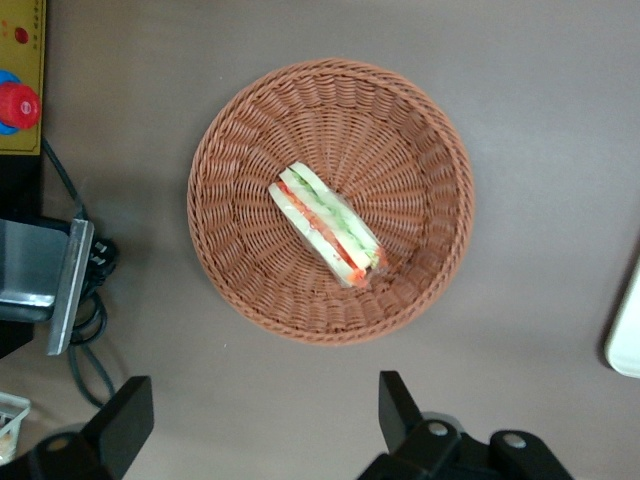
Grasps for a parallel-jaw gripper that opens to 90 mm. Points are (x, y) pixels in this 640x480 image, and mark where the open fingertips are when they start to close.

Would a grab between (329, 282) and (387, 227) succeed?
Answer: Yes

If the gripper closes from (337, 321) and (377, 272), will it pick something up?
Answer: No

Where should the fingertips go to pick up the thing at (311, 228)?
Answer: [[311, 261], [363, 205]]

